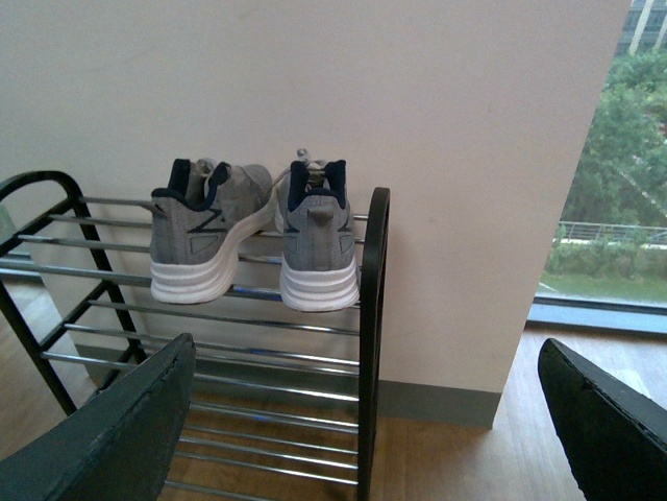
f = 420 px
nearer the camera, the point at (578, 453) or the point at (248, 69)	point at (578, 453)
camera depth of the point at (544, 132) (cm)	50.8
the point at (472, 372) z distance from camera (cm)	72.8
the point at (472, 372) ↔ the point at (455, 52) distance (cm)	51.7
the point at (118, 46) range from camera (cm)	52.1
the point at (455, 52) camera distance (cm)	47.3
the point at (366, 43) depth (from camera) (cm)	47.9
